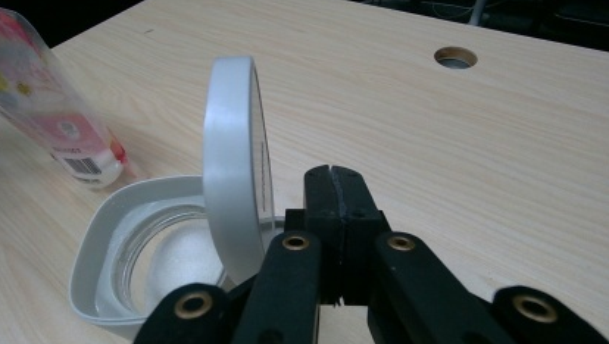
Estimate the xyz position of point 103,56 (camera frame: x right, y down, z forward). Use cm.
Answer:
(-29.8, -17.2, 46.9)

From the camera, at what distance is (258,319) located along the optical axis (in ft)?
0.166

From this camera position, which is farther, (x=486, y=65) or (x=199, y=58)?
(x=199, y=58)

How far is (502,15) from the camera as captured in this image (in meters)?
1.545

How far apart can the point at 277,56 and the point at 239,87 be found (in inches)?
14.12

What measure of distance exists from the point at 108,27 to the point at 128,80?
0.186 meters

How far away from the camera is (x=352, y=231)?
0.258 ft

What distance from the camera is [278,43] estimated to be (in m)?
0.445

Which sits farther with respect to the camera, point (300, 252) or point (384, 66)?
point (384, 66)

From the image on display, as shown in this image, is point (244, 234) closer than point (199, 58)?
Yes

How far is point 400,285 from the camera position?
59 mm

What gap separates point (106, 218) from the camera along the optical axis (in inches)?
6.50

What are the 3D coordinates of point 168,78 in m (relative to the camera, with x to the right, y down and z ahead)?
(-0.178, -0.123, 0.417)

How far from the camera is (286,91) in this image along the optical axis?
377 mm

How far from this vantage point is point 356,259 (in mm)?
80

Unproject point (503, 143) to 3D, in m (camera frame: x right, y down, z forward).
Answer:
(0.187, -0.027, 0.300)

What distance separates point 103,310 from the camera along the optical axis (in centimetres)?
14.6

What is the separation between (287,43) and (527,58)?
0.299 meters

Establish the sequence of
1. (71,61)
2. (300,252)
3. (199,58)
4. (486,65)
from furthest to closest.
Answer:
(71,61), (199,58), (486,65), (300,252)

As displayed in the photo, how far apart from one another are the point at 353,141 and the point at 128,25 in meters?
0.452

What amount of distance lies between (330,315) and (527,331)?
0.599 feet

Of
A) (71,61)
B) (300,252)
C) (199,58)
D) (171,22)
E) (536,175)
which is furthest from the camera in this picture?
(171,22)

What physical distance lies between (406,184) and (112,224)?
0.729 feet
